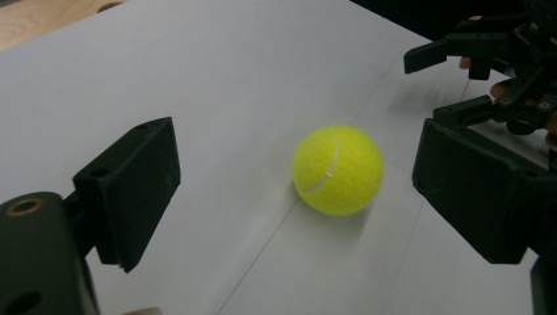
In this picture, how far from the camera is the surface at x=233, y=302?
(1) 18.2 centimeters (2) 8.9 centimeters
1
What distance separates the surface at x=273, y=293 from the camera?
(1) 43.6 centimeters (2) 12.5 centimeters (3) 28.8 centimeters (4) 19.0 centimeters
4
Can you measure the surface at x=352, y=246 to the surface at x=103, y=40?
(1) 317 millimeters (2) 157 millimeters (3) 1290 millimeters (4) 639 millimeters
1
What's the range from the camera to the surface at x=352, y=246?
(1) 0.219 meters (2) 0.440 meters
1
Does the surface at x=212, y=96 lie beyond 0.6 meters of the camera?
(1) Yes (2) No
2
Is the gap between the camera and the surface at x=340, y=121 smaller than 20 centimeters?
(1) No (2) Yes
1
